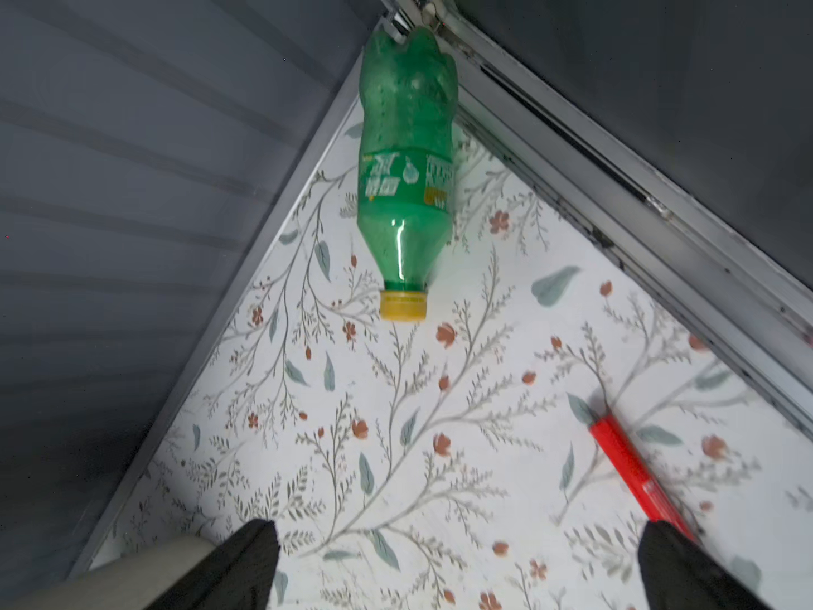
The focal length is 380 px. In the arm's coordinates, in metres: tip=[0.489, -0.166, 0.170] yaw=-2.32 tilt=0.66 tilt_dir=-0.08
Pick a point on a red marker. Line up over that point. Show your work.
Red marker: at (633, 469)
Spot straight below the gripper: (562, 420)
Gap right in the image ~ 0.040 m
Gap up in the image ~ -0.021 m
Image right, in the arm's axes = (cos(yaw), sin(yaw)) = (cos(-2.32), sin(-2.32)) = (-0.681, -0.732)
Image up, in the arm's axes = (-sin(yaw), cos(yaw)) = (0.732, -0.681)
Move = gap right * image right + gap up * image up = 0.040 * (-0.681, -0.732) + (-0.021) * (0.732, -0.681) = (-0.043, -0.015) m
New position = tip + move = (0.489, -0.166) + (-0.043, -0.015) = (0.446, -0.181) m
Length of the move = sqrt((-0.043)**2 + (-0.015)**2) = 0.046 m
Lined up before the move (within 0.02 m)? 0.046 >= 0.02, so no
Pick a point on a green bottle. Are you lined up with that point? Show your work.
Green bottle: at (407, 174)
Spot straight below the gripper: (562, 420)
Gap right in the image ~ -0.075 m
Gap up in the image ~ 0.136 m
Image right, in the arm's axes = (cos(yaw), sin(yaw)) = (cos(-2.32), sin(-2.32)) = (-0.681, -0.732)
Image up, in the arm's axes = (-sin(yaw), cos(yaw)) = (0.732, -0.681)
Move = gap right * image right + gap up * image up = -0.075 * (-0.681, -0.732) + 0.136 * (0.732, -0.681) = (0.151, -0.038) m
New position = tip + move = (0.489, -0.166) + (0.151, -0.038) = (0.640, -0.204) m
Length of the move = sqrt(0.151**2 + (-0.038)**2) = 0.156 m
Lined up (within 0.02 m)? 0.156 >= 0.02, so no
